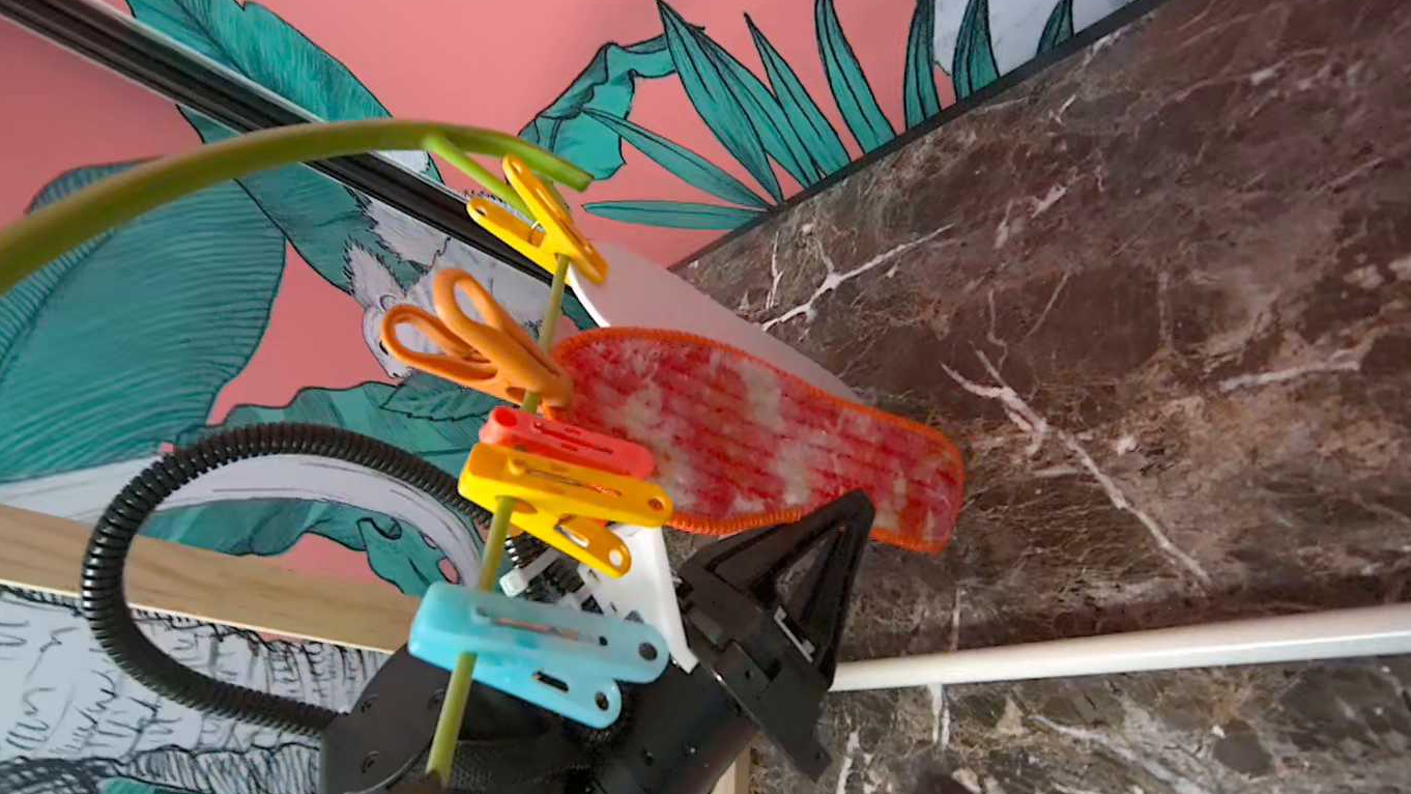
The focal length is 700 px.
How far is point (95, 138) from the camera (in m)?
0.612
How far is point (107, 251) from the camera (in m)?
0.605
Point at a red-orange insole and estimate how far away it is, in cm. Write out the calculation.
Position in the image: (759, 429)
Opposite edges: (723, 534), (779, 367)
Apparent size = sqrt((779 - 723)^2 + (534 - 367)^2) = 176 px
Real size: about 6.6 cm
Distance = focal length * real size / apparent size = 700 * 6.6 / 176 = 26.2 cm
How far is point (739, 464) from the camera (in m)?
0.276
